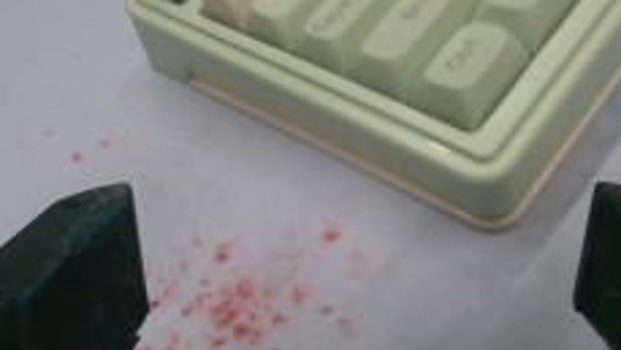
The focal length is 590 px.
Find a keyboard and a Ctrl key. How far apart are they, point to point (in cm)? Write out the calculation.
Keyboard: pixel (429, 47), depth ≈ 13.4 cm
Ctrl key: pixel (481, 61), depth ≈ 12.5 cm
Difference across the image ≈ 1.1 cm
Depth difference = 13.4 − 12.5 = 0.9 cm
Straight-line distance = √(difference across the image² + depth difference²) = √(1.1² + 0.9²) = 1.4 cm
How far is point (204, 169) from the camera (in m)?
0.183
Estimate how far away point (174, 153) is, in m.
0.191
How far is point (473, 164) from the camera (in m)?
0.124
